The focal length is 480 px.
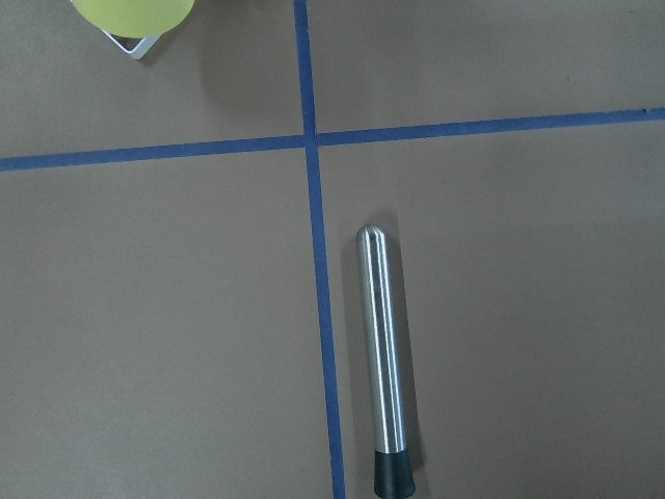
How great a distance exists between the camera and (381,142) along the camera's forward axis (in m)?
0.38

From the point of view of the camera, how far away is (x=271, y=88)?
378 mm

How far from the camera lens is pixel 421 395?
0.39 meters

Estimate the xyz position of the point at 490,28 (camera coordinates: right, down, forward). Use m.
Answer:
(0.124, -0.175, 0.378)

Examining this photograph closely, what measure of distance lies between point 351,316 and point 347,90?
177 mm

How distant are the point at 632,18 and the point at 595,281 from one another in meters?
0.21

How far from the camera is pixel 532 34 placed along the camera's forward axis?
14.90 inches

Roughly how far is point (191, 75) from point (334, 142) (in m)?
0.12

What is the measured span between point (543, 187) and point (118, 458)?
0.40 metres

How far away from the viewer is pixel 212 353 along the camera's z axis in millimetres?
385

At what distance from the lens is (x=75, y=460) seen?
387 mm

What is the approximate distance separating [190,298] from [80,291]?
0.09 m

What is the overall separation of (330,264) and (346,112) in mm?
120

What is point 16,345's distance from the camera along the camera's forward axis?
1.256ft

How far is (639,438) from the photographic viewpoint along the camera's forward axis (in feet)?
1.29

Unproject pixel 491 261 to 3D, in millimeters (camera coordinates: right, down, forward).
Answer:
(127, 7, 385)

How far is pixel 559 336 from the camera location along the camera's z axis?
38.8 cm

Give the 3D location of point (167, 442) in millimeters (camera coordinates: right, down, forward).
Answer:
(-133, 153, 388)
